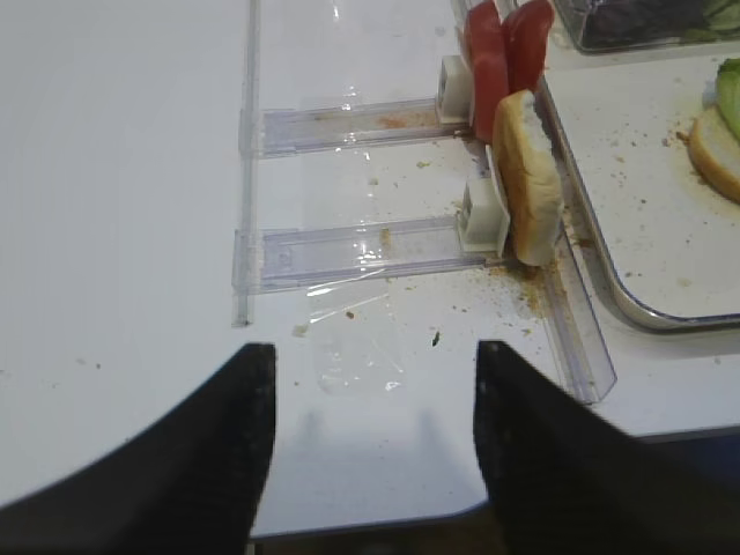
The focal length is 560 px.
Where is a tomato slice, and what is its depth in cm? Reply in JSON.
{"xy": [483, 34], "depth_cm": 32.3}
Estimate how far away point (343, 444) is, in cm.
27.0
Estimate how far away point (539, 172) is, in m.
0.252
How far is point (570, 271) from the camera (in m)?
0.317
